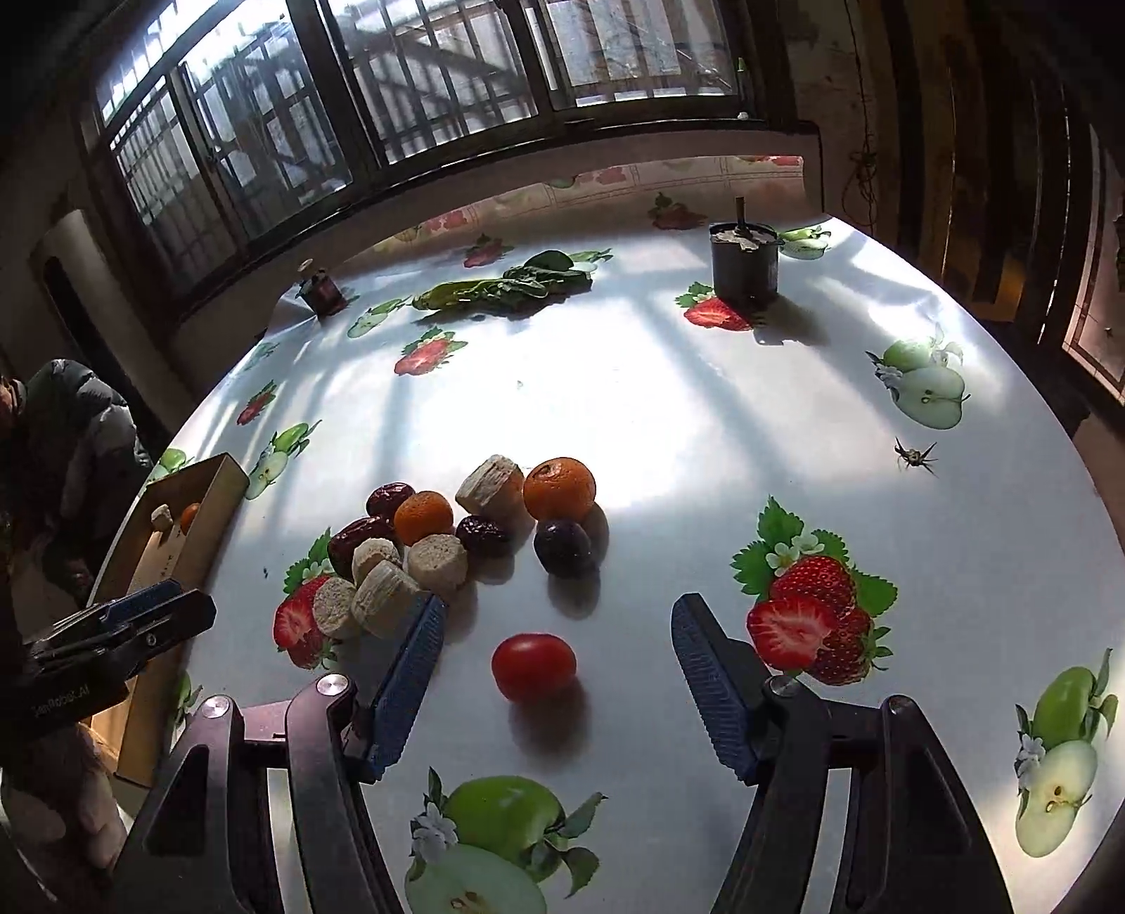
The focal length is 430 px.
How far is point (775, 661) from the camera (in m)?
0.15
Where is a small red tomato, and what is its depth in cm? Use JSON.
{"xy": [533, 668], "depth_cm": 14.9}
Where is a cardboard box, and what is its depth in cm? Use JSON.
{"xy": [224, 477], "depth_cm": 29.8}
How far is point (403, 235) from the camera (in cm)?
59.0
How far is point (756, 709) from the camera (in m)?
0.07
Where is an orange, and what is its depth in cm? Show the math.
Position in the image: (560, 486)
Endpoints: (523, 487), (595, 490)
Size in the image = √((595 − 523)² + (490 − 487)²) = 72 px
Actual size ≈ 3.5 cm
Distance = focal length × actual size / size in the image = 430 × 3.5 / 72 = 20.9 cm
